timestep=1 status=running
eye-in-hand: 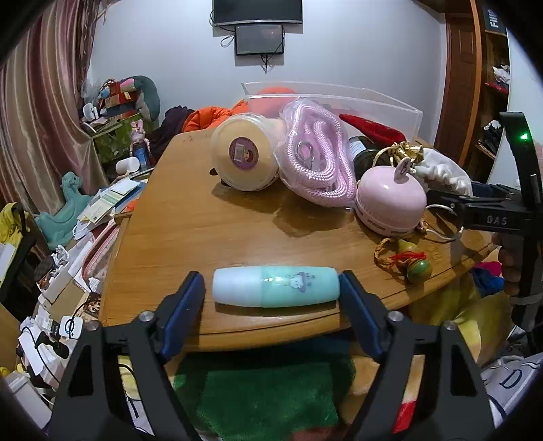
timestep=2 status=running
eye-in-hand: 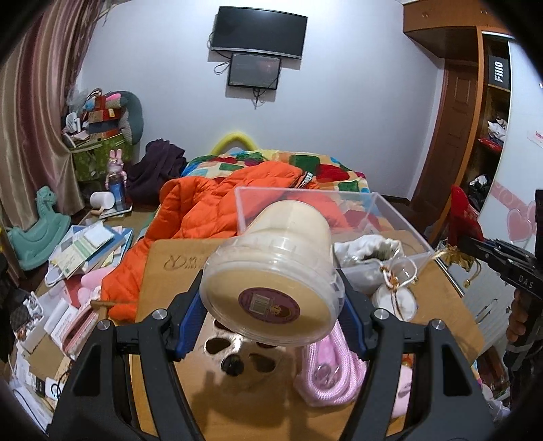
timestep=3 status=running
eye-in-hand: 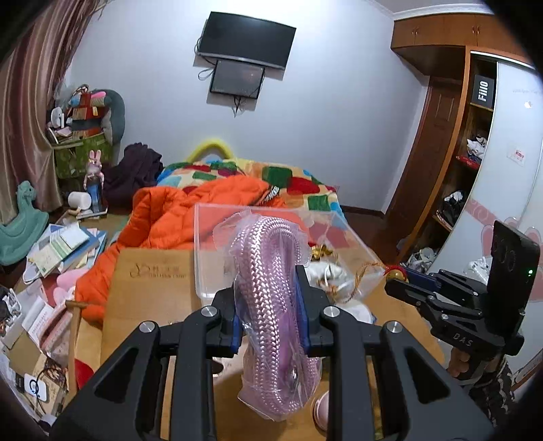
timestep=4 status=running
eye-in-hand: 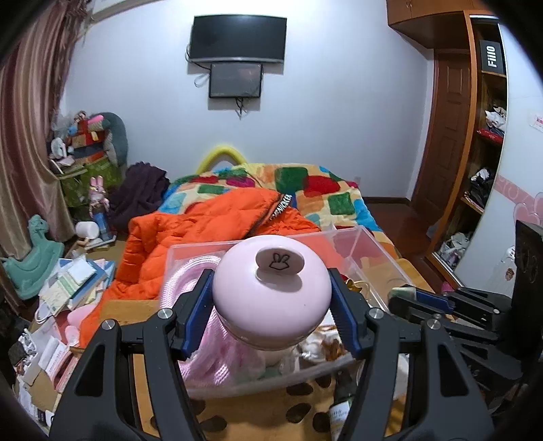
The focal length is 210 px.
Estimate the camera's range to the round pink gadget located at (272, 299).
8.4 cm

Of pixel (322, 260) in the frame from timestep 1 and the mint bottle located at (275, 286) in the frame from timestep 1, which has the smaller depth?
The mint bottle located at (275, 286) in the frame from timestep 1

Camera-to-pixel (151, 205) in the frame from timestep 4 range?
77.9 cm

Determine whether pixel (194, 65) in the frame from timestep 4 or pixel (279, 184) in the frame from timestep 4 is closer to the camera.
Pixel (279, 184) in the frame from timestep 4

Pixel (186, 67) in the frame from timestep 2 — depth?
126.1 cm

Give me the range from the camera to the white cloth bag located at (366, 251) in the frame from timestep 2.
22.1 cm

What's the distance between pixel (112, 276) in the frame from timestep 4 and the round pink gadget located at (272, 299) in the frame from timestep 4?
75.8 cm

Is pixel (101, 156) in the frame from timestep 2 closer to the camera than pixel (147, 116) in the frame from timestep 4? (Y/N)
Y

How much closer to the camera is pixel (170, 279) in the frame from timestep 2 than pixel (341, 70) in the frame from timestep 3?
128.2 cm

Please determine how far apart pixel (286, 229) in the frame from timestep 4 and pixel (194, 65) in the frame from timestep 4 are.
158.8 cm

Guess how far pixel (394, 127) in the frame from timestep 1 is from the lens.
24.1 cm

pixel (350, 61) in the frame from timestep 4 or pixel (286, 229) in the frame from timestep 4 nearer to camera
Pixel (286, 229) in the frame from timestep 4

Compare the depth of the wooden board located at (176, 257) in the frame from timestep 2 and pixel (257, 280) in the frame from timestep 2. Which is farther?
The wooden board located at (176, 257) in the frame from timestep 2

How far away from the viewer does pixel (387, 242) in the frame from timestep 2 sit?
22.0 cm

